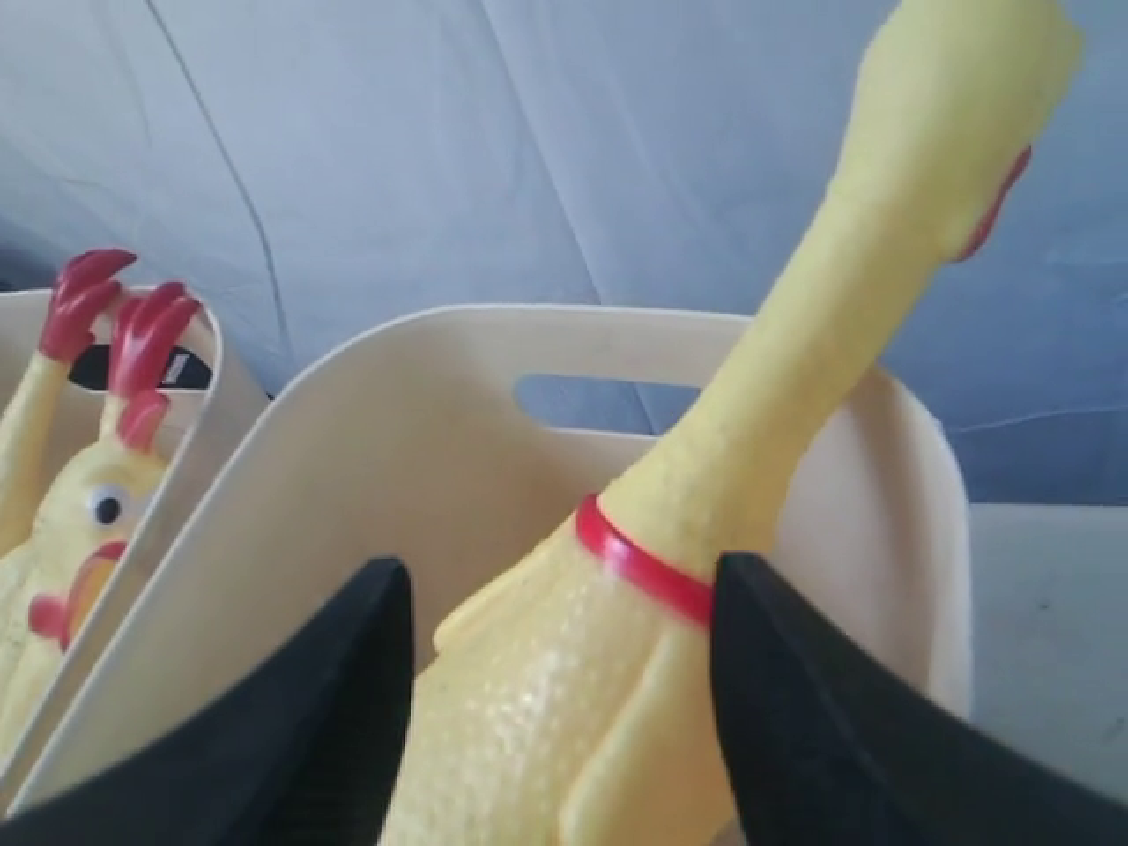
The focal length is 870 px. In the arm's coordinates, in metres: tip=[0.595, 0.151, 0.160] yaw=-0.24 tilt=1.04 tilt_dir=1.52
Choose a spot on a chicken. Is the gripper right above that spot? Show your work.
Chicken: at (561, 730)
Going straight down, the gripper lands at: (635, 728)
Gap right in the image ≈ -0.015 m
Gap up in the image ≈ 0.001 m
Image right, in the arm's axes = (cos(yaw), sin(yaw)) = (cos(-0.24), sin(-0.24)) = (0.971, -0.238)
Image up, in the arm's axes = (-sin(yaw), cos(yaw)) = (0.238, 0.971)
Move = gap right × image right + gap up × image up = -0.015 × (0.971, -0.238) + 0.001 × (0.238, 0.971) = (-0.014, 0.005) m
Target = tip + move = (0.595, 0.151) + (-0.014, 0.005) = (0.581, 0.156) m
Distance to move = √((-0.014)² + 0.005²) = 0.015 m
Lined up (within 0.02 m)? 0.015 < 0.02, so yes
